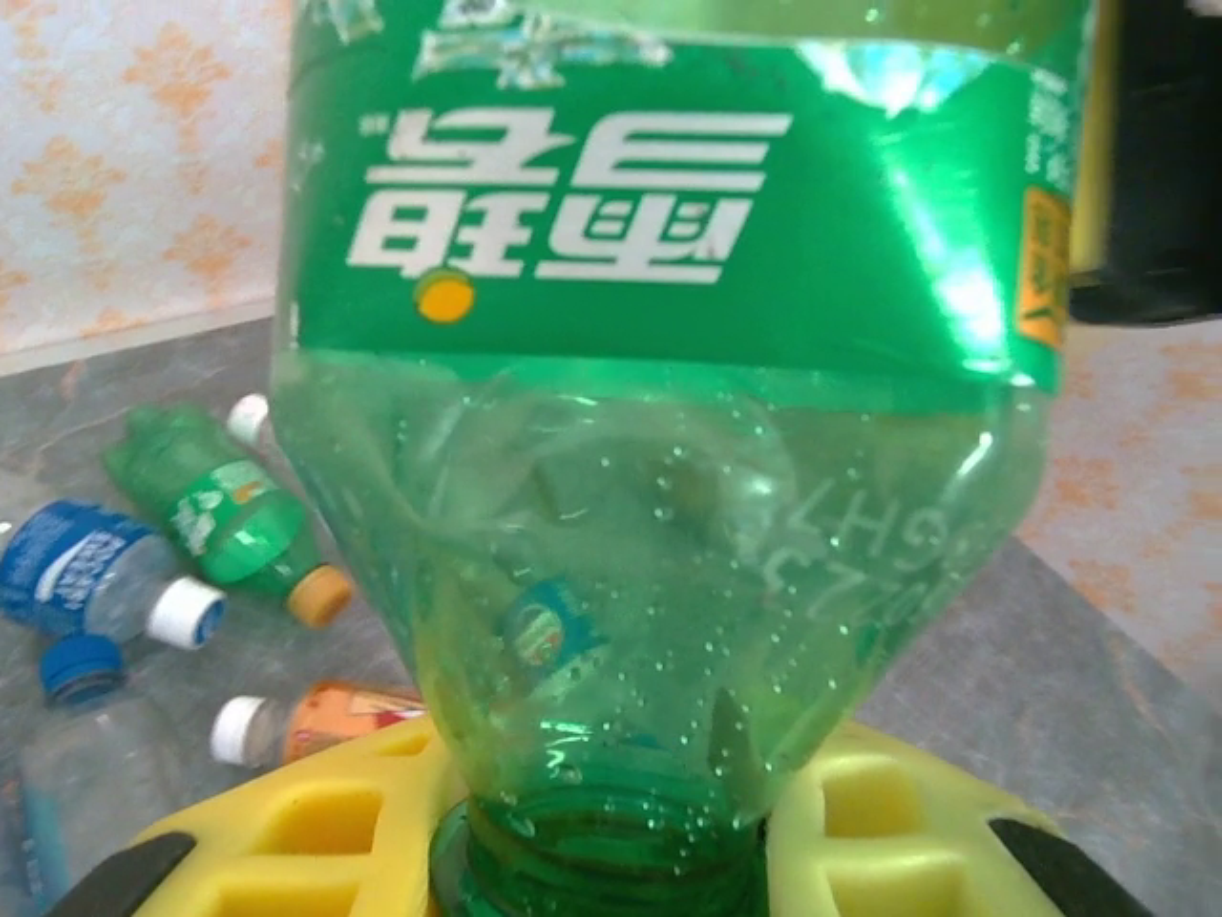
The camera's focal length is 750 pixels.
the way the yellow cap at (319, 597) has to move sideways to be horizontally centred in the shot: right.
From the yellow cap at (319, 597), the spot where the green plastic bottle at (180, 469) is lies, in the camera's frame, 8.0 centimetres to the left, 6.5 centimetres up and 1.4 centimetres forward.
